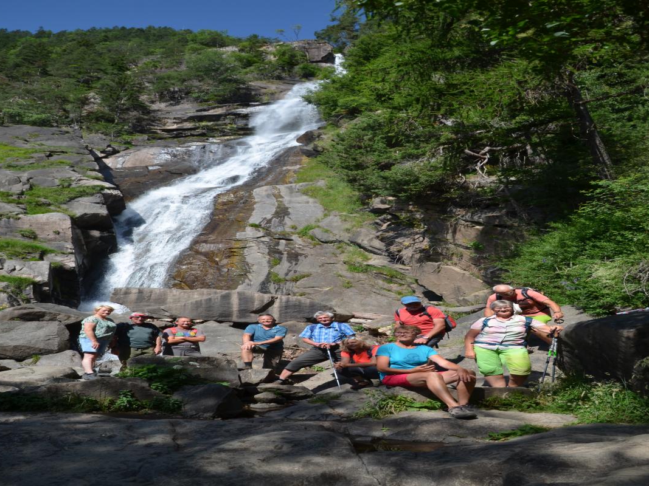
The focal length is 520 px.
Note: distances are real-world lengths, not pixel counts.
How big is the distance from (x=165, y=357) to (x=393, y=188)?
1217 cm

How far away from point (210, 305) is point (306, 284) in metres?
3.69

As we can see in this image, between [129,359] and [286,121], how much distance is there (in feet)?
121

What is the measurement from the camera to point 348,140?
70.9 ft

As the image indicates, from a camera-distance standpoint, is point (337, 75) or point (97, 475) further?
point (337, 75)

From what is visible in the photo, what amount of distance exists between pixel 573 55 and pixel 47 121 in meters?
39.6

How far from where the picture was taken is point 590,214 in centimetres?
1224

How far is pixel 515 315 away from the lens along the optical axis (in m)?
6.49

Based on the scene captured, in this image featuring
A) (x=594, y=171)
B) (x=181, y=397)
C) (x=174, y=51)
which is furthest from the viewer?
(x=174, y=51)

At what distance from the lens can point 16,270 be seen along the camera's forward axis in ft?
51.2

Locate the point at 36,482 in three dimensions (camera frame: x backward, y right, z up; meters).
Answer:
(-3.28, -1.78, -1.48)

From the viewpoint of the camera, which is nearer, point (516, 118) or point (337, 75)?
point (516, 118)

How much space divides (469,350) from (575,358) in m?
1.25

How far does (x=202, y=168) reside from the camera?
1262 inches

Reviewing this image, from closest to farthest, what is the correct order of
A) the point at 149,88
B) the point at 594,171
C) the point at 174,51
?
the point at 594,171 → the point at 149,88 → the point at 174,51

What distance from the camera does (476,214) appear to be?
18.1 metres

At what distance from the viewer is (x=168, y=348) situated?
963 cm

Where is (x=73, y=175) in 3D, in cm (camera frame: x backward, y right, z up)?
(-2349, -1111, 297)

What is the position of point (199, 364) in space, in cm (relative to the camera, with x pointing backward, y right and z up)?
(-824, -195, -191)

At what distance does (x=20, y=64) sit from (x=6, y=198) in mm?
45823

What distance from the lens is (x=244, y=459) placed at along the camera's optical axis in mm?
3780

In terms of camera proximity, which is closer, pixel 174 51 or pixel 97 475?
pixel 97 475

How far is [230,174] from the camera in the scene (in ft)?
99.2
